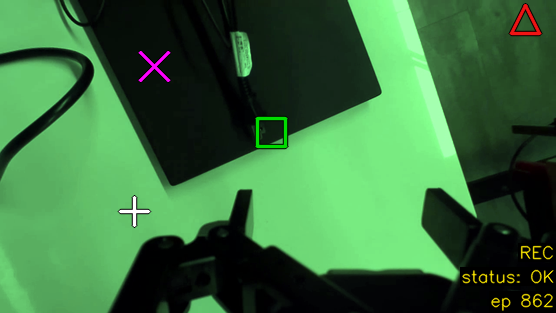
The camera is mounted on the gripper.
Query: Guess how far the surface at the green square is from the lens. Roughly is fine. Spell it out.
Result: Twelve inches.
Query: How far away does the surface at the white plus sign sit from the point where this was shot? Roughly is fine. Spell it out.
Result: Thirteen inches.
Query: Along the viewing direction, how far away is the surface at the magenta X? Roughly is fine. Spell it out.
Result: Twelve inches.
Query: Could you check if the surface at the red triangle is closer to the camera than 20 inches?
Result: No.
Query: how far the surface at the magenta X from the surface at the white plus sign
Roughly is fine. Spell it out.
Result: Six inches.
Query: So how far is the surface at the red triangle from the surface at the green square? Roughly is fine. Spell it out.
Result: Fifty-six inches.
